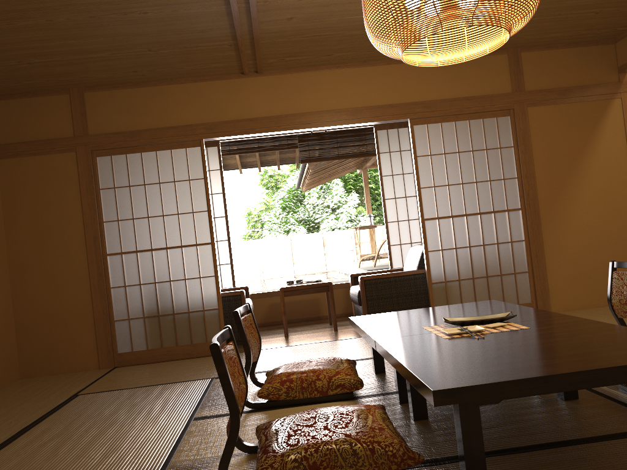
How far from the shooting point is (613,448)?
76.1 inches

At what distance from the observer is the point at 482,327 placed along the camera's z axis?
8.38 feet

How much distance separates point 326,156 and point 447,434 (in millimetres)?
4848

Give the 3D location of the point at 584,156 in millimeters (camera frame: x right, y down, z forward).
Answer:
(2545, -841, 5100)

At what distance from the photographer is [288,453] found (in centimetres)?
185

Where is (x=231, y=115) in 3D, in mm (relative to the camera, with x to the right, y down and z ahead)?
(-738, -1173, 4902)

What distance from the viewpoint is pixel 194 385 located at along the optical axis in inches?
146

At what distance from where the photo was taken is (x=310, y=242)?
12.7m

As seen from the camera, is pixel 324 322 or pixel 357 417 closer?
pixel 357 417

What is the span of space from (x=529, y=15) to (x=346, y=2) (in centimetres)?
167

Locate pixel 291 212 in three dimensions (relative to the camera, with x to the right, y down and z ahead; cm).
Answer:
(-70, -104, 1700)

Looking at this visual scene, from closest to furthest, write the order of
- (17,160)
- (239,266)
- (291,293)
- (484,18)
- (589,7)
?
(484,18), (589,7), (17,160), (291,293), (239,266)

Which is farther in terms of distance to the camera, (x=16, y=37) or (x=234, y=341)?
(x=16, y=37)

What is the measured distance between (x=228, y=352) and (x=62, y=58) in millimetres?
3130

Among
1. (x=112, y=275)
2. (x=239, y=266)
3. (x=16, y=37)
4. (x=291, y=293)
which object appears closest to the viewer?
(x=16, y=37)

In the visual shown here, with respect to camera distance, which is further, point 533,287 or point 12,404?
point 533,287

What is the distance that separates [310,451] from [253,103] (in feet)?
12.1

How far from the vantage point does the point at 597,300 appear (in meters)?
5.08

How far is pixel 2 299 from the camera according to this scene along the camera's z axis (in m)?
4.59

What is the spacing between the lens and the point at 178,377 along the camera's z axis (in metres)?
4.04

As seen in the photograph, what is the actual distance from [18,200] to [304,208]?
43.9 feet

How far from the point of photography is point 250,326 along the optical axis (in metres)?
3.31

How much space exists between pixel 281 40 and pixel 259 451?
10.8 ft
